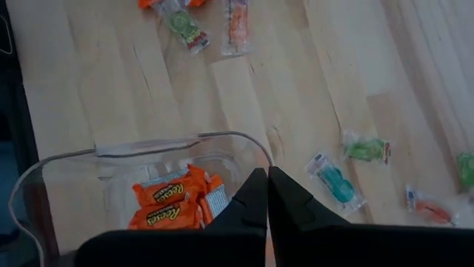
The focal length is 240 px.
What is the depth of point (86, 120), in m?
0.26
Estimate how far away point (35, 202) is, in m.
0.24
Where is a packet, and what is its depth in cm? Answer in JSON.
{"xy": [321, 170], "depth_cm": 28.2}
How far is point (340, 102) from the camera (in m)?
0.30
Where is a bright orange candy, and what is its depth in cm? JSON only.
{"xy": [180, 216], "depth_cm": 22.8}
